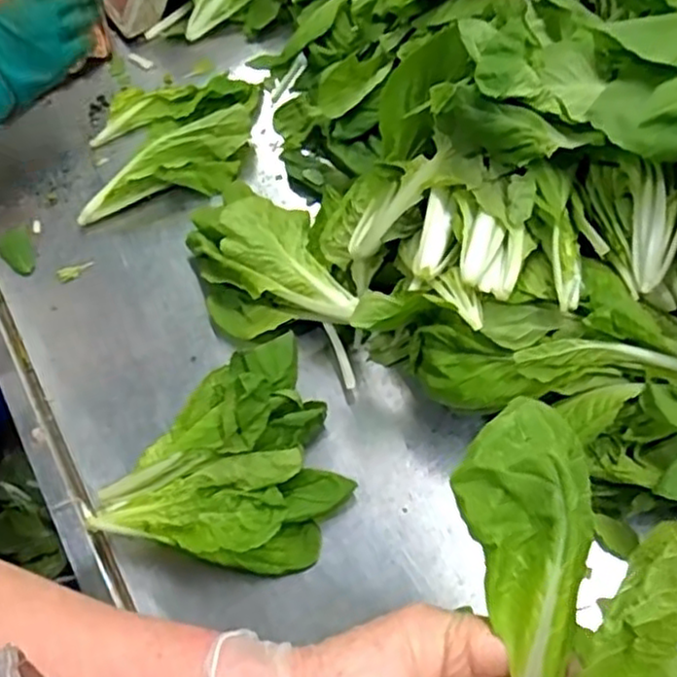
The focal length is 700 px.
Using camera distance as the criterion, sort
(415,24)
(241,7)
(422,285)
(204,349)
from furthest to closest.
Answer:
(241,7) > (204,349) > (415,24) > (422,285)

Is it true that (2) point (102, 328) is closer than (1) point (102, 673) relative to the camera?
No

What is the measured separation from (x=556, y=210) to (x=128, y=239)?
17.23 inches

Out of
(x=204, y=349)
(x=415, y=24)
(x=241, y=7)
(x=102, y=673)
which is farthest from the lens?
(x=241, y=7)

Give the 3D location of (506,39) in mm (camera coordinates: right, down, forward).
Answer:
(98, -175, 412)

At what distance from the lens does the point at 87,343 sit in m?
0.638

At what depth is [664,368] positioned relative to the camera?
431 millimetres

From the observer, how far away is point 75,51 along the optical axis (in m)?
0.715

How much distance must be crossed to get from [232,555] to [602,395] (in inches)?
10.88

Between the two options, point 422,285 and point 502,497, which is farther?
point 422,285

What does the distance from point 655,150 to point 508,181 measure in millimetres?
88

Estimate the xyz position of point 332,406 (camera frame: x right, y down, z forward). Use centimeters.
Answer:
(-0.5, 5.6, 58.2)

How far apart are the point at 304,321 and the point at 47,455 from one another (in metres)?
0.237

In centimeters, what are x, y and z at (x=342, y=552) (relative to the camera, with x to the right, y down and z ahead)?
(0.3, 16.0, 52.3)

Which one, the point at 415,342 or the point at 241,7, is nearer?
the point at 415,342

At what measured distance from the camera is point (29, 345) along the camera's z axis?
0.642 meters

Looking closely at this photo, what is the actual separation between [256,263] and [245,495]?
0.191 m

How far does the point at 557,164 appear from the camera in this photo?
17.34 inches

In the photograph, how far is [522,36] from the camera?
408mm

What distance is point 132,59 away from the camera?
0.806 meters

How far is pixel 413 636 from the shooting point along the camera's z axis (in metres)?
0.303

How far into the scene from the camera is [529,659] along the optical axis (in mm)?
300

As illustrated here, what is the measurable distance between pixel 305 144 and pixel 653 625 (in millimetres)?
542
